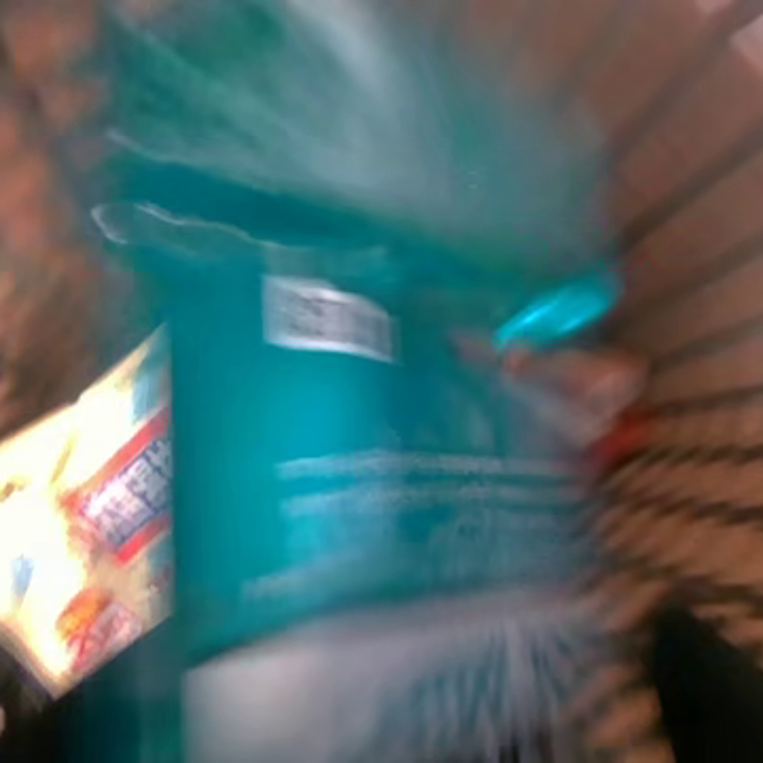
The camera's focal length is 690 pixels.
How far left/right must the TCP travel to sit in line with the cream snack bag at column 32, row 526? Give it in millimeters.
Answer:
Best guess: 180 millimeters to the left.
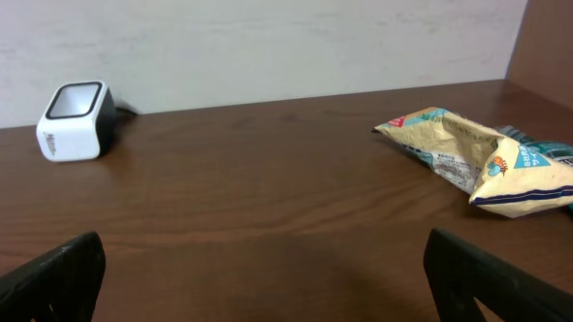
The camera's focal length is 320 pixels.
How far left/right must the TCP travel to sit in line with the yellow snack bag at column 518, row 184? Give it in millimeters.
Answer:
Best guess: 223 millimeters to the right.
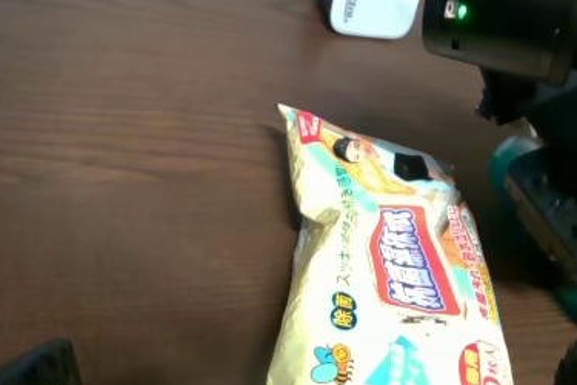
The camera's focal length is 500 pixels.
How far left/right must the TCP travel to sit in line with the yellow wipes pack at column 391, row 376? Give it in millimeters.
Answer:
Best guess: 31 millimeters to the right.
